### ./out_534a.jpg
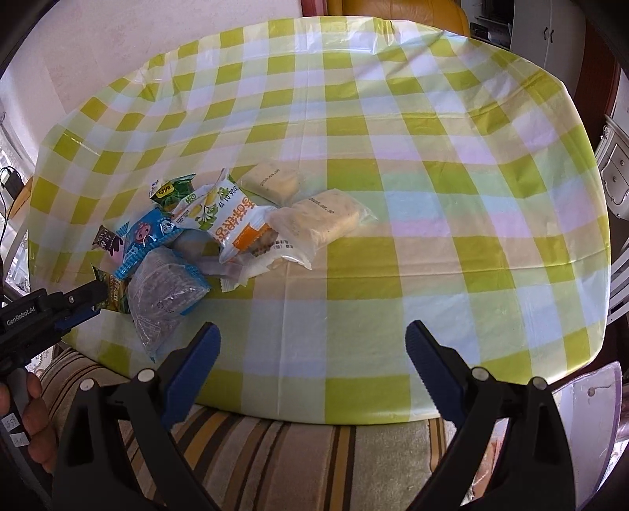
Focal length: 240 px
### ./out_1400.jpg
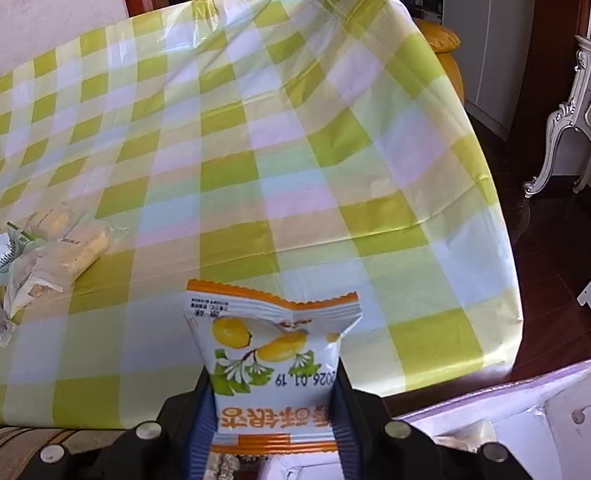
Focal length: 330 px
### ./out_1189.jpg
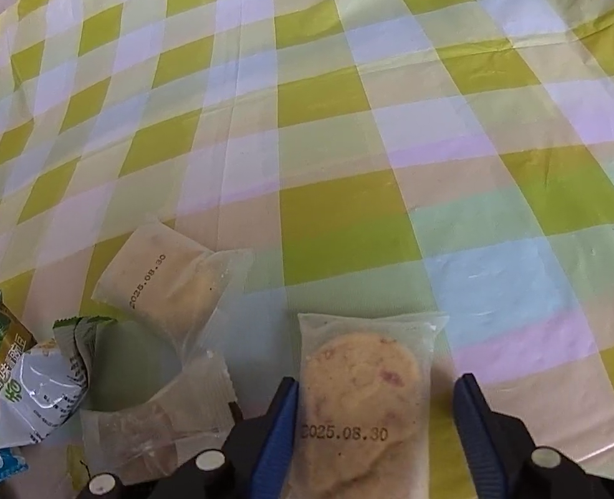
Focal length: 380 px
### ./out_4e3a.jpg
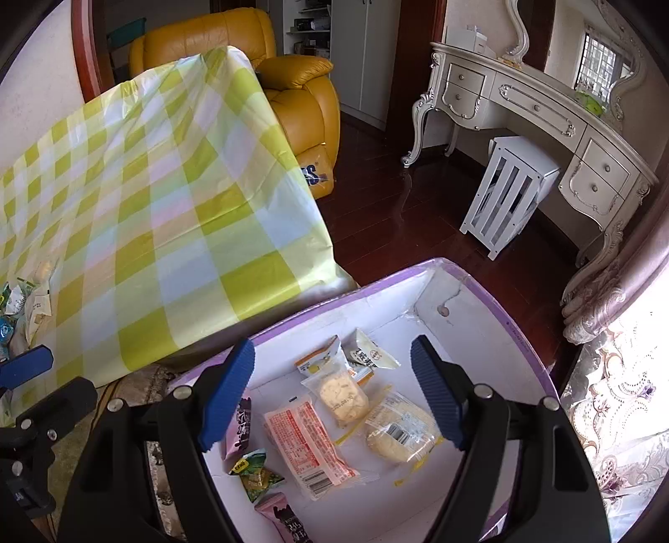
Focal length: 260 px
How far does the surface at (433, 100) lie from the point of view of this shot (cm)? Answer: 100.6 centimetres
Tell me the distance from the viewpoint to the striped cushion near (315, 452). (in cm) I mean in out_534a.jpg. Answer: 10.9 centimetres
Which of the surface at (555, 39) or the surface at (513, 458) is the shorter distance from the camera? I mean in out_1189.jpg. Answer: the surface at (513, 458)
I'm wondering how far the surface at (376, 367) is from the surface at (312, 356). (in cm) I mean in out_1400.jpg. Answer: 9.2 centimetres
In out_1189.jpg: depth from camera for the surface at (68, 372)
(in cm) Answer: 11.2 centimetres
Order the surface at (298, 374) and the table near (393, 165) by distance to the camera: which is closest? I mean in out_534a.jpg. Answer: the surface at (298, 374)
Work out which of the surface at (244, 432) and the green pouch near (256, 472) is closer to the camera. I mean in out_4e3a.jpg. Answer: the green pouch near (256, 472)
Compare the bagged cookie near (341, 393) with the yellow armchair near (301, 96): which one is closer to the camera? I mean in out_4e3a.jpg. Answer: the bagged cookie
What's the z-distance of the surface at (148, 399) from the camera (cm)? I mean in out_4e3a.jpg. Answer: 15.9 centimetres
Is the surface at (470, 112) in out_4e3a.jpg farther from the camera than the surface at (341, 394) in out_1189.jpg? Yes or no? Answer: yes
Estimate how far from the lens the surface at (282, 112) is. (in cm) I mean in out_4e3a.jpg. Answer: 81.8 centimetres
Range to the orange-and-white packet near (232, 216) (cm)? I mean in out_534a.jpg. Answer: 16.2 centimetres
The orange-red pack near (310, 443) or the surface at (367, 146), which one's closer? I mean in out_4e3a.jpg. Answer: the orange-red pack near (310, 443)
